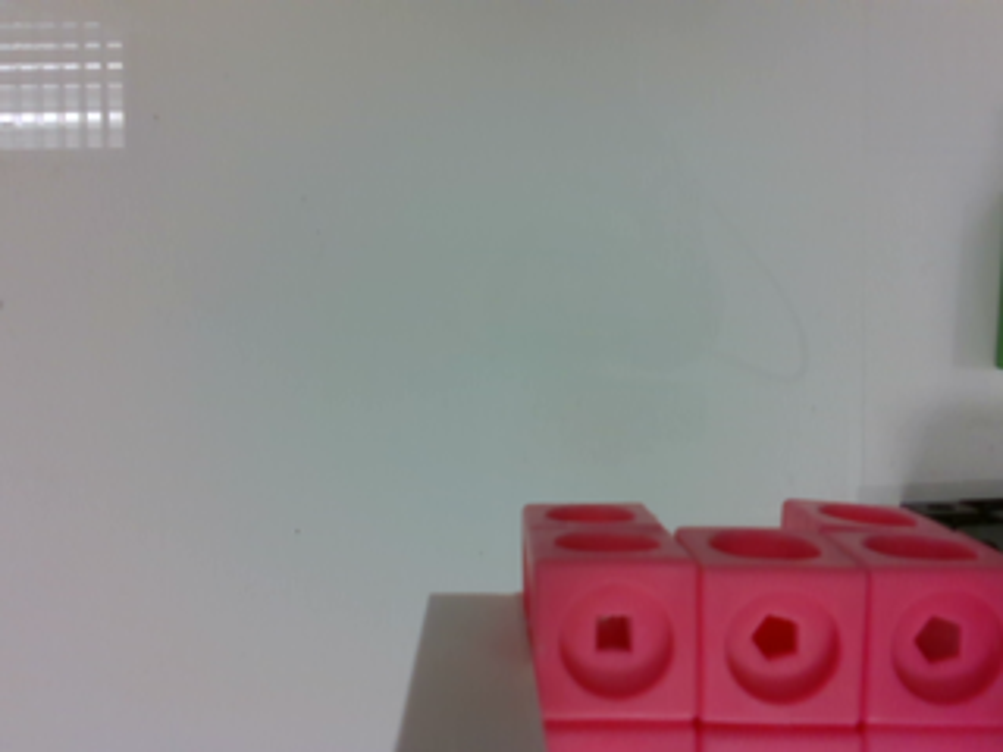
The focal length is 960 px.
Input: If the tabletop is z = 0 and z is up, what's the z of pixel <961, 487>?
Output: around 0.0 centimeters
